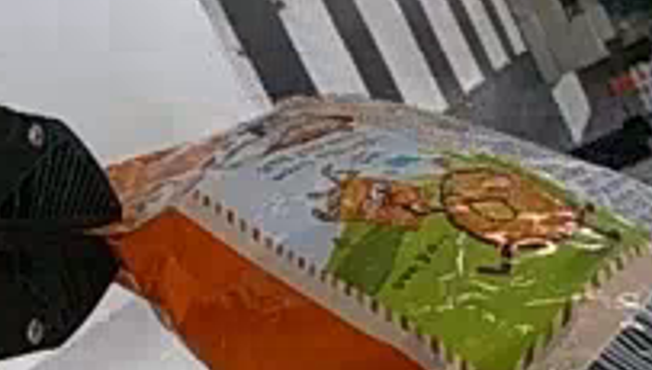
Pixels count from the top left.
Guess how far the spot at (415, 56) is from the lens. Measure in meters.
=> 3.470 m.
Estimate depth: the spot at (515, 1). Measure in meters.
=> 6.204 m.
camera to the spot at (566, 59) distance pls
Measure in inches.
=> 244.8 in.
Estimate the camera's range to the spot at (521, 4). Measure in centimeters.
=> 639.2 cm.
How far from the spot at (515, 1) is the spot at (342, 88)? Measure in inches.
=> 162.8 in.
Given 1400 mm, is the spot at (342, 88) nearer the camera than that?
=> No.
